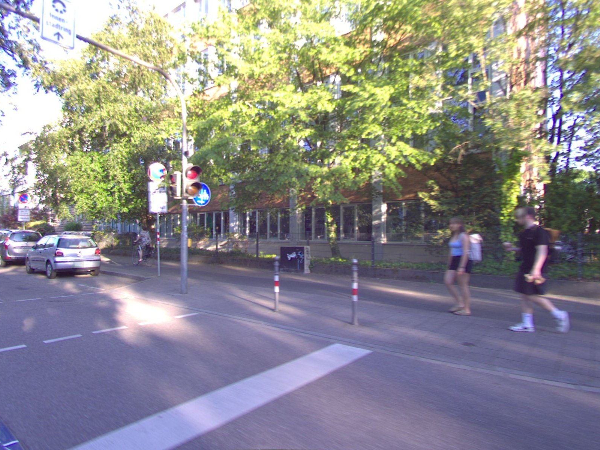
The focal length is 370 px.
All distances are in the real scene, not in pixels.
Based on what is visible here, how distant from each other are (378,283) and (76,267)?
9991 mm

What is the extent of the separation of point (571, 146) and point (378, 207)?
662 centimetres

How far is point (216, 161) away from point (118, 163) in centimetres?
1032

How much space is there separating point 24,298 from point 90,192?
30.5 ft

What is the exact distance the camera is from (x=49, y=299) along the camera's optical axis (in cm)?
1003

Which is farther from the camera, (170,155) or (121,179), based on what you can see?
(170,155)

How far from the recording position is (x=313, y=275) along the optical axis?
12981 millimetres

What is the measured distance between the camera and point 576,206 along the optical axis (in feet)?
33.7

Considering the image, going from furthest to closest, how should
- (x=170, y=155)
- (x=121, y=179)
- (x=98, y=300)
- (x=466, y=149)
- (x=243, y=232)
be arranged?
(x=243, y=232) → (x=170, y=155) → (x=121, y=179) → (x=466, y=149) → (x=98, y=300)

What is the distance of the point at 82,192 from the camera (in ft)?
68.0

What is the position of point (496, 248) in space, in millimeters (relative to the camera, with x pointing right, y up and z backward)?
(6789, -795, -13416)

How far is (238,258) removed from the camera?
685 inches

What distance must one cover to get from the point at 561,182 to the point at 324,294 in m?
7.15

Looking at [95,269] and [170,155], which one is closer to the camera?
[95,269]

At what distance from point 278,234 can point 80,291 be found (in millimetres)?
14061

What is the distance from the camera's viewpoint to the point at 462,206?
12010 mm

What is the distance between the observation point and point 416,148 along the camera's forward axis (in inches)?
541

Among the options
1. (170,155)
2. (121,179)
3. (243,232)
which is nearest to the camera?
(121,179)

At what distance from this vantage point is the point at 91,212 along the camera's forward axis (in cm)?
1887

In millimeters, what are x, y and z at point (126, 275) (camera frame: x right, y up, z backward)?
(-7647, -2153, -16066)

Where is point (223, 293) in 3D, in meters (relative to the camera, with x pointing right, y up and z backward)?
(-2.16, -1.90, -10.50)

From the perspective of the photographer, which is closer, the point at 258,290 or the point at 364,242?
the point at 258,290

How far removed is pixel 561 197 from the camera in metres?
10.5
